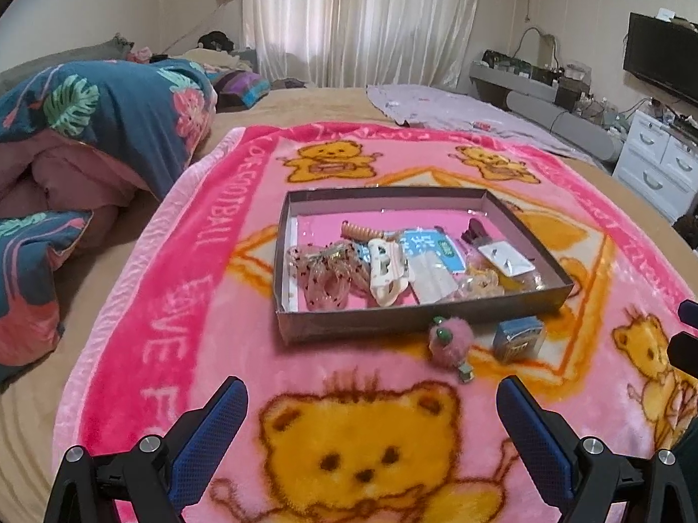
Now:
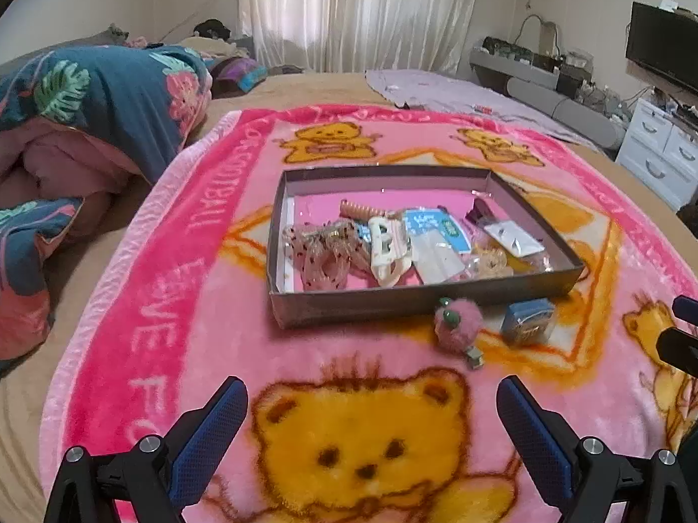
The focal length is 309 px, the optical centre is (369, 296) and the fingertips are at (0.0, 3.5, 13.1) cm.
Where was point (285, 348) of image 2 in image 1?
[289, 362]
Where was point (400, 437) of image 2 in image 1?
[395, 444]
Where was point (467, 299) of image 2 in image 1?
[459, 318]
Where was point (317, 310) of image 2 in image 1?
[319, 327]
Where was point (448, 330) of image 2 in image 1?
[441, 347]
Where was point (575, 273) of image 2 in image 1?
[565, 291]
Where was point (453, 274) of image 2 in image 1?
[447, 293]
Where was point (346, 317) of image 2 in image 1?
[347, 334]
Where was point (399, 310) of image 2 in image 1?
[396, 328]
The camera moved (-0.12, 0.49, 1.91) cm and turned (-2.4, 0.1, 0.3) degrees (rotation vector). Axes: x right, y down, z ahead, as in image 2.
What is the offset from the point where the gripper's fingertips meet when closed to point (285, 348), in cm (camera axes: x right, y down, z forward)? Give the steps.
In image 1: (289, 362)
Lens distortion: small
Without the rotation = (289, 362) rotated by (2.4, -0.1, -0.3) degrees = (289, 349)
Parallax in x = 289 − 285 = 4 px, too small to triangulate
Depth ≈ 22.8 cm
Right of the camera ≈ -6.5 cm
Down from the camera ≈ 3.9 cm
From the fingertips = (right, down, depth) − fingertips = (-6.5, 3.9, 22.8) − (0.0, 3.5, 13.1) = (-6.5, 0.4, 9.7) cm
Would closing now pinch that exact spot? no
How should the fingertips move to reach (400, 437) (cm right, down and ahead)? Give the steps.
In image 1: (395, 444)
Lens distortion: small
Without the rotation = (395, 444) rotated by (2.4, -0.1, -0.3) degrees = (395, 428)
Parallax in y = 428 − 437 = -9 px, too small to triangulate
Depth ≈ 18.3 cm
Right of the camera ≈ 2.0 cm
Down from the camera ≈ 9.0 cm
From the fingertips = (right, down, depth) − fingertips = (2.0, 9.0, 18.3) − (0.0, 3.5, 13.1) = (2.0, 5.5, 5.2) cm
Would closing now pinch that exact spot? no
